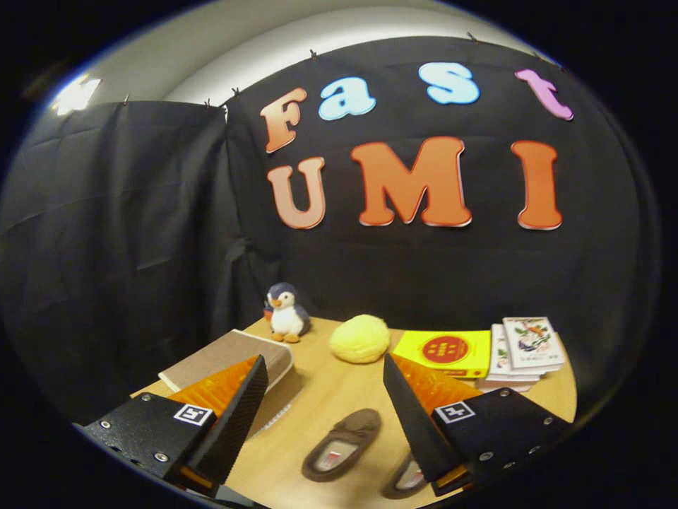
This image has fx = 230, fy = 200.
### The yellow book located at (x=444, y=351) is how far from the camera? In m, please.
approx. 0.504 metres

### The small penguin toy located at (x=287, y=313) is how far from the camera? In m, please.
approx. 0.741 metres

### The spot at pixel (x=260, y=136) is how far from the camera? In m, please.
approx. 0.960 metres

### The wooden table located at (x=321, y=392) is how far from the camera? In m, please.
approx. 0.482 metres

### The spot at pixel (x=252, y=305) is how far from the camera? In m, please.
approx. 1.184 metres

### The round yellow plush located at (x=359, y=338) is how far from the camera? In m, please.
approx. 0.573 metres

